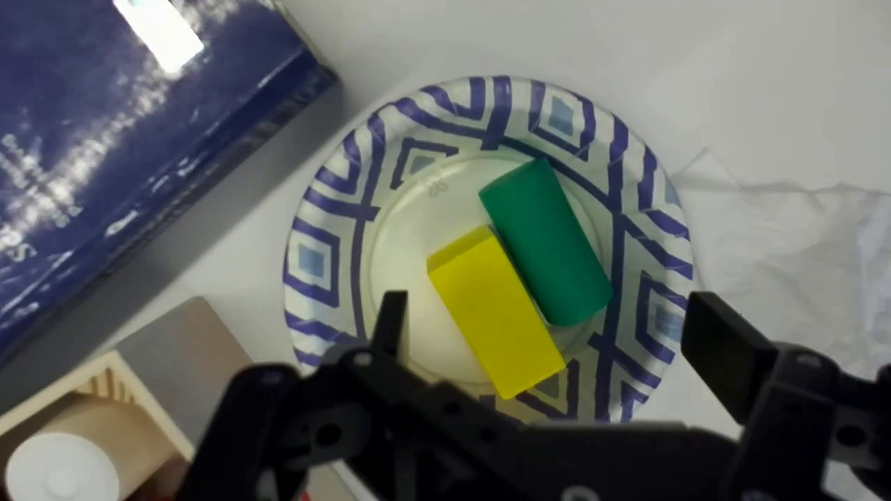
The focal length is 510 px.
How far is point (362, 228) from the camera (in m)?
0.206
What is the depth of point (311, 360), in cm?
19.1
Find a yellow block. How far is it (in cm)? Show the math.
Position in the image: (471, 273)
Edges: (462, 331), (528, 293)
Span in pixels = √((528 − 462)² + (331 − 293)²) = 76 px
Actual span ≈ 2.9 cm
Distance from the camera = focal length × actual span ÷ span in pixels = 510 × 2.9 ÷ 76 = 19.5 cm
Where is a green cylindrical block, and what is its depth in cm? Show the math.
Position in the image: (537, 225)
Edges: (510, 172), (584, 319)
Span in pixels = √((584 − 510)² + (319 − 172)²) = 165 px
Actual span ≈ 6.4 cm
Distance from the camera = focal length × actual span ÷ span in pixels = 510 × 6.4 ÷ 165 = 19.8 cm
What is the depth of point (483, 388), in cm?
22.6
